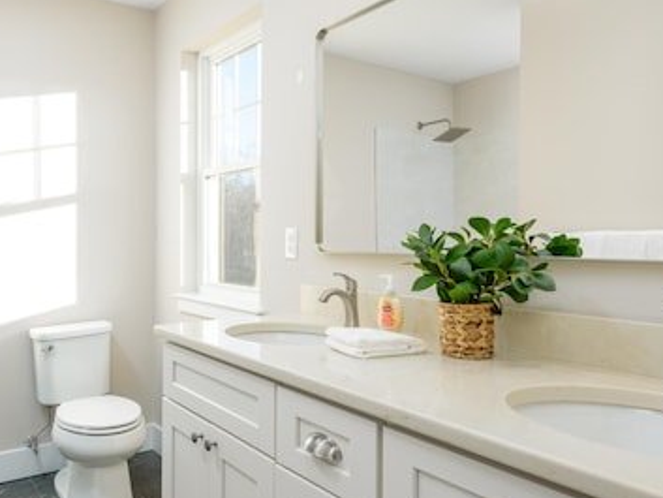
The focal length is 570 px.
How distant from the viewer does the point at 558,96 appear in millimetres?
1395

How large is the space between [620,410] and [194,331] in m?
1.12

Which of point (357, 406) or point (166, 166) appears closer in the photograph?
point (357, 406)

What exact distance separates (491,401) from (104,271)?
98.4 inches

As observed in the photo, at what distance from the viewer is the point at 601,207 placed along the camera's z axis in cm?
133

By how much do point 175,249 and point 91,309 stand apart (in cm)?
56

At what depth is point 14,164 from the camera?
2.69 metres

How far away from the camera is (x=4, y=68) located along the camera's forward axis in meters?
2.65

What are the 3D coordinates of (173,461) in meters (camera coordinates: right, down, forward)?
(-0.49, 0.65, 1.73)

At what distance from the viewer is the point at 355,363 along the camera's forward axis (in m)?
1.33

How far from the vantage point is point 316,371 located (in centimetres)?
124

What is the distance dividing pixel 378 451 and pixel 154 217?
8.09 feet

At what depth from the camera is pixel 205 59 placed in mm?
2954

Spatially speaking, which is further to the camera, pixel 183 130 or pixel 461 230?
pixel 183 130

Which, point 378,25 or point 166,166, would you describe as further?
point 166,166

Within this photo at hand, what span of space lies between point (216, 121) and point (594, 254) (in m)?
2.12

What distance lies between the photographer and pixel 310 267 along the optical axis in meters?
2.11

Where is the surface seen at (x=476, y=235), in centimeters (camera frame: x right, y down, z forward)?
(39, -4, 161)

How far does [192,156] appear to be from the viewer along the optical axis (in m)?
2.96

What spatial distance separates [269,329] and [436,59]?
0.99m

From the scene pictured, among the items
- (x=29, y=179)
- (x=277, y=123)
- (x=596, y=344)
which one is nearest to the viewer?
(x=596, y=344)

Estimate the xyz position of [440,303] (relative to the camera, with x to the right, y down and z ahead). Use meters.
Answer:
(0.26, 0.13, 1.45)

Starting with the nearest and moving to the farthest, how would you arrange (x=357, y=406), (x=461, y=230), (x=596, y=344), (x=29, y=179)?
(x=357, y=406) < (x=596, y=344) < (x=461, y=230) < (x=29, y=179)
